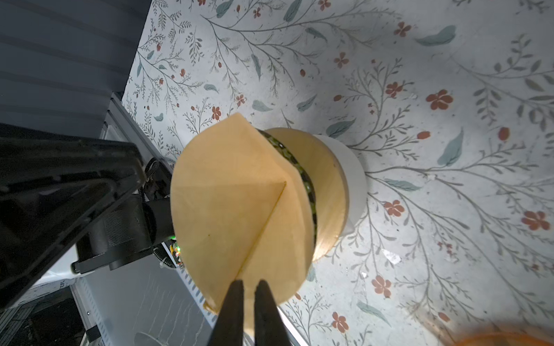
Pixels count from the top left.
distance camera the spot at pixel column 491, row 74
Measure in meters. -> 0.198 meters.
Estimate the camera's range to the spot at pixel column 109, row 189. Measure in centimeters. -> 10.1 centimeters from the camera.
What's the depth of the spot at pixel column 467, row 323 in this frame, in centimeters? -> It's 22.1 centimeters away.
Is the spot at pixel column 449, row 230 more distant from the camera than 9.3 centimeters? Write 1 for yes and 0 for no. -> 1
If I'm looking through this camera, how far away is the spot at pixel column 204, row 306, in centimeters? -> Somewhere near 37.1 centimeters.
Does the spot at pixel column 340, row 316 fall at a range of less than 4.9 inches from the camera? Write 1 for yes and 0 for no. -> 0
